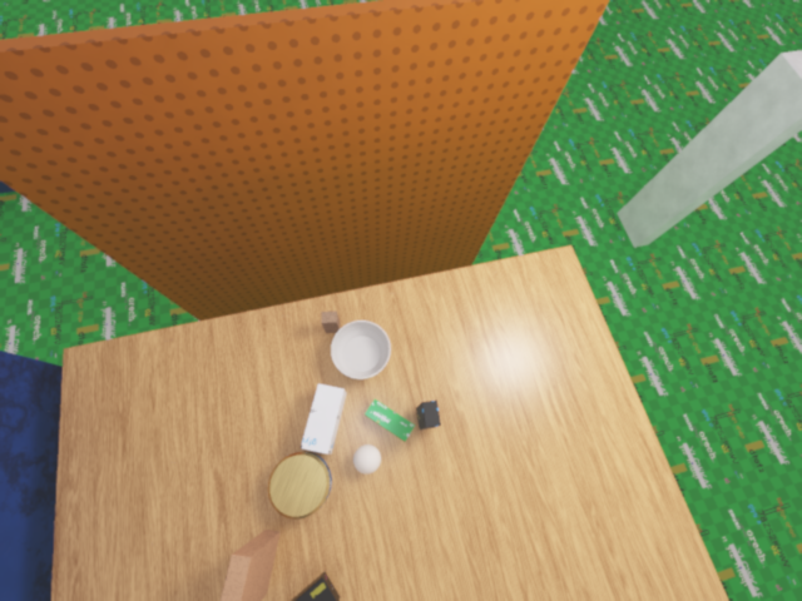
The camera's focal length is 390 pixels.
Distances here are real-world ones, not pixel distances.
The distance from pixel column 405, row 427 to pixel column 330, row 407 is 11.8 cm.
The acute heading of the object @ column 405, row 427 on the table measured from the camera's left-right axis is 32 degrees.
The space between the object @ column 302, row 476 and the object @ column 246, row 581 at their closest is 2.4 cm.
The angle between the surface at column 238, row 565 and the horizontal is 0 degrees.
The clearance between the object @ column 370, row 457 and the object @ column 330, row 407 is 3.5 cm.
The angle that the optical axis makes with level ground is 69 degrees.
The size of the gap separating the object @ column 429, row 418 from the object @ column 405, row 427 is 0.7 cm.
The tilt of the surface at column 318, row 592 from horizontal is 1 degree.
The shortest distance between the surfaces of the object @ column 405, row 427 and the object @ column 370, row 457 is 3.0 cm.
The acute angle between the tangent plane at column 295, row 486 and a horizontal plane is 0 degrees.
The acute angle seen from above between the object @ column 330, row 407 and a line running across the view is 79 degrees.
